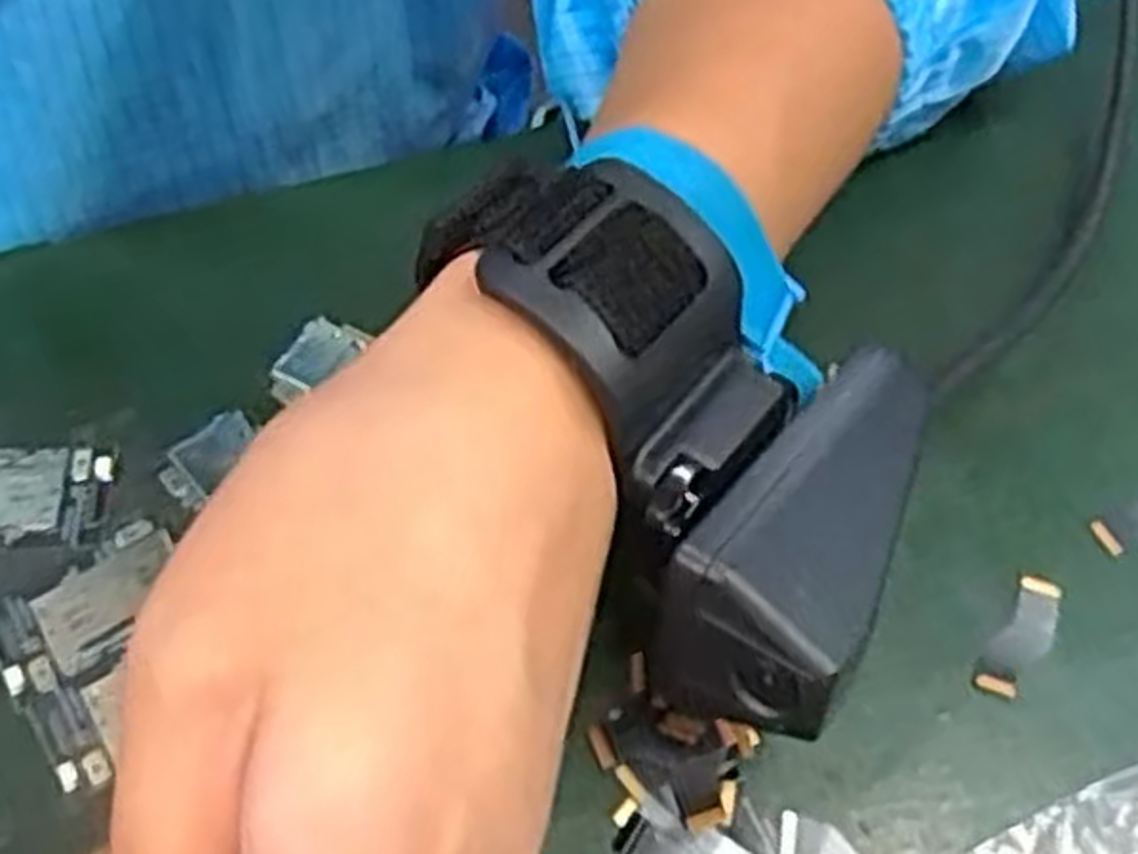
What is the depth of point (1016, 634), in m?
0.25
